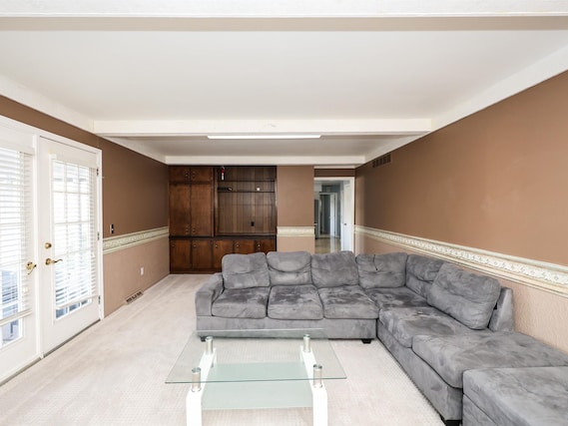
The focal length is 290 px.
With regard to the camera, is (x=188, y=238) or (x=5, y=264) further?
(x=188, y=238)

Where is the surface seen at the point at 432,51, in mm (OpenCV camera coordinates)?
(1063, -1163, 2117)

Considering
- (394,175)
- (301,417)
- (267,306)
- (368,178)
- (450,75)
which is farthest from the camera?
(368,178)

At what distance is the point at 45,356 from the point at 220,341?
184 centimetres

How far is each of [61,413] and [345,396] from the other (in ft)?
6.77

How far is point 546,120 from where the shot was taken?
2.28 m

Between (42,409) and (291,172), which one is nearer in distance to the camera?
(42,409)

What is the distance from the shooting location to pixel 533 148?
239cm

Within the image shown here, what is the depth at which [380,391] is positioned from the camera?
2.29 meters

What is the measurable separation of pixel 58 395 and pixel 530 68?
4524mm

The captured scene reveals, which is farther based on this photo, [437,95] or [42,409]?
[437,95]

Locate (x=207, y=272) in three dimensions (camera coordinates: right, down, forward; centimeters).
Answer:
(-169, 130, 620)

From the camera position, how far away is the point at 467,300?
8.45 ft

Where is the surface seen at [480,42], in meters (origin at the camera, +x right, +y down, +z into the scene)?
(1.33, -1.16, 2.02)

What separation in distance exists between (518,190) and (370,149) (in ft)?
10.9

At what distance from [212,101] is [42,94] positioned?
1.64 metres

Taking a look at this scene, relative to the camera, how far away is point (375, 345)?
9.98ft

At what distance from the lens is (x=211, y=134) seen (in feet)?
12.3

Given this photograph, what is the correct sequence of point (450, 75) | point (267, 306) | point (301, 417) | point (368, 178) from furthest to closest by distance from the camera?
point (368, 178) → point (267, 306) → point (450, 75) → point (301, 417)

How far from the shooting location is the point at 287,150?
5.51 m

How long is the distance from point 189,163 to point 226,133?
2.67 m

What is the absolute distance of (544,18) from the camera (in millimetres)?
1780

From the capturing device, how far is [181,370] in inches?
76.3
